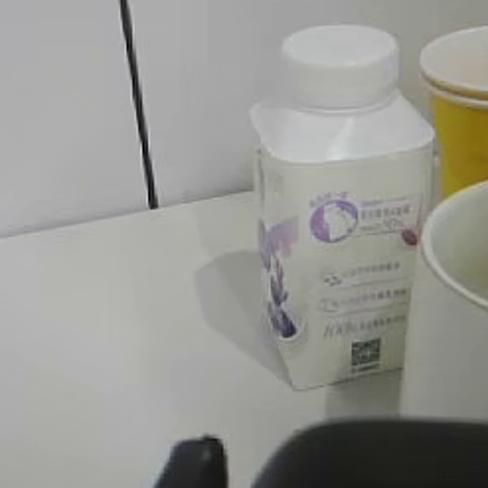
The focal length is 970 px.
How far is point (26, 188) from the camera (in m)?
0.463
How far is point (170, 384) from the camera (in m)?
0.362
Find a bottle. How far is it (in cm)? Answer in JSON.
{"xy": [344, 149], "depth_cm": 31.0}
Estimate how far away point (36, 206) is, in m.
0.469
